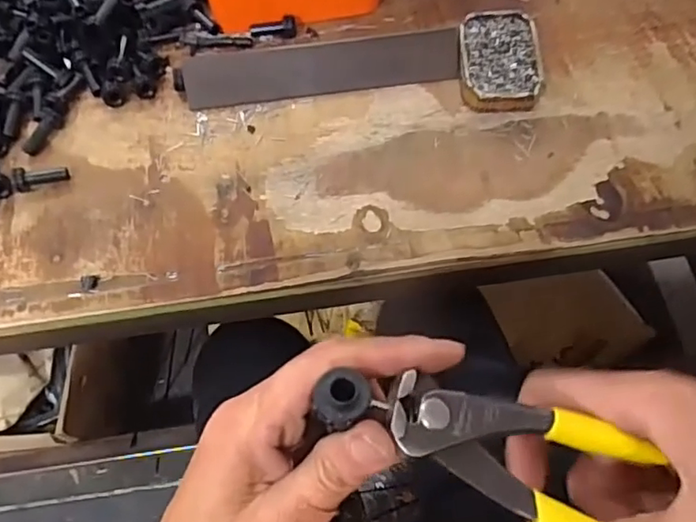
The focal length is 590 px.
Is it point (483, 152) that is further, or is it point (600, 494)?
point (483, 152)

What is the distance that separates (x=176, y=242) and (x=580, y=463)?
0.305 metres

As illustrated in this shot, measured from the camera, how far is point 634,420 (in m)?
0.210

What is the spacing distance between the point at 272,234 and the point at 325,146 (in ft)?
0.281

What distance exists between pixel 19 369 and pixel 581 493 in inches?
34.17

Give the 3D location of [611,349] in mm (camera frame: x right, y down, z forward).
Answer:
(473, 160, 1047)

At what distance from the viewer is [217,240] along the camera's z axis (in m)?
0.428

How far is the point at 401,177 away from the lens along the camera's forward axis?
45.0 centimetres

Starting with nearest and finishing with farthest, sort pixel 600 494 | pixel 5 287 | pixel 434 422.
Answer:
pixel 434 422, pixel 600 494, pixel 5 287

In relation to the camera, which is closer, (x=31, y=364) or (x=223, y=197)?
(x=223, y=197)

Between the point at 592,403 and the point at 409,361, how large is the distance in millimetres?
76

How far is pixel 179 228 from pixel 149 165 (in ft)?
0.205

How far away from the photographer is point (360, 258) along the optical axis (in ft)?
1.376

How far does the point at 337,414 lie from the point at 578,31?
43.0 cm

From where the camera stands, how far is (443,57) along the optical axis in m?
0.481

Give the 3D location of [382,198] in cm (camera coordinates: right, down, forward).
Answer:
(2.6, -4.6, 44.3)

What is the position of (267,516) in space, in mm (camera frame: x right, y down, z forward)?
(-28, 89, 202)

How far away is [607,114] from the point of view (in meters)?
0.463

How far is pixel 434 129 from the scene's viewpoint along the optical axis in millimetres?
463

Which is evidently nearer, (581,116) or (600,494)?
(600,494)

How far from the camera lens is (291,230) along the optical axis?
0.429 m

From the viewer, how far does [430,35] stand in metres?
0.478

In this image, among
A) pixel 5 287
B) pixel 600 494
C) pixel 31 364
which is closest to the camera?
pixel 600 494
